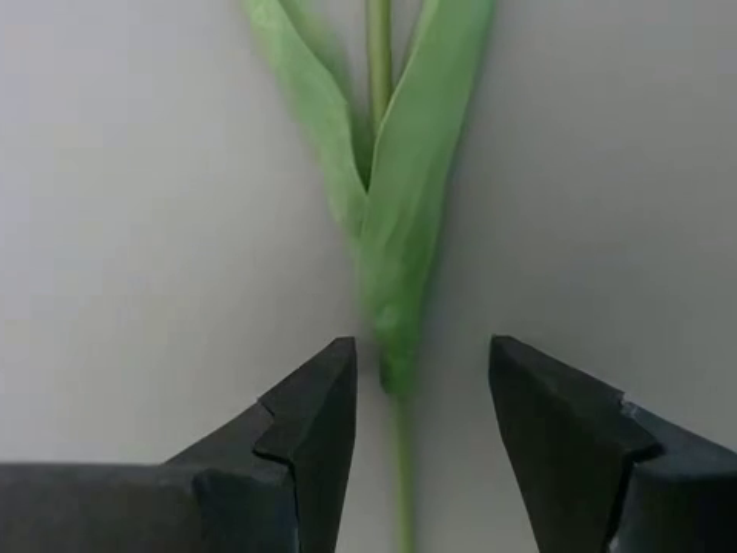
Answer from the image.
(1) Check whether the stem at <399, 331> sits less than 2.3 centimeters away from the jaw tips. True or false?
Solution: true
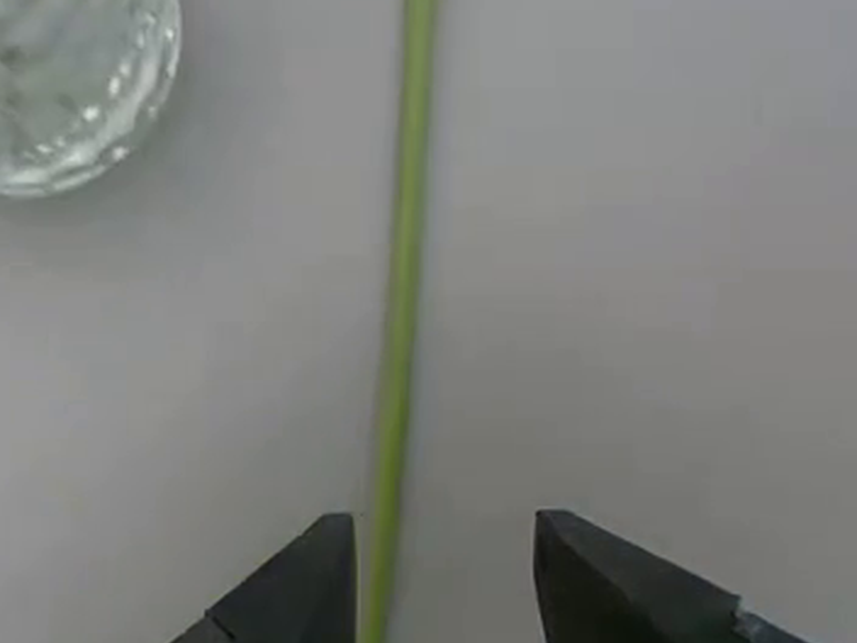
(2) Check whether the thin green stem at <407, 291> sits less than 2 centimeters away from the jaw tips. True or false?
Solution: false
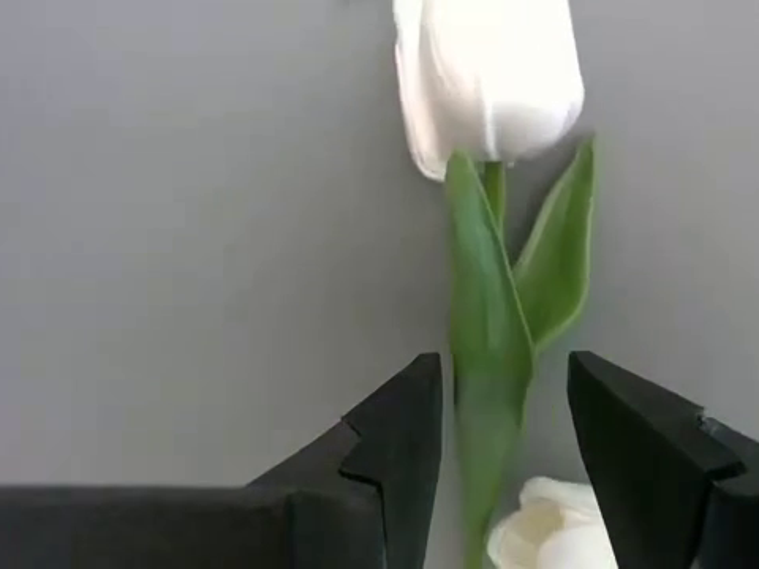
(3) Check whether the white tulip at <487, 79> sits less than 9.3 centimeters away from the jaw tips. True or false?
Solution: true
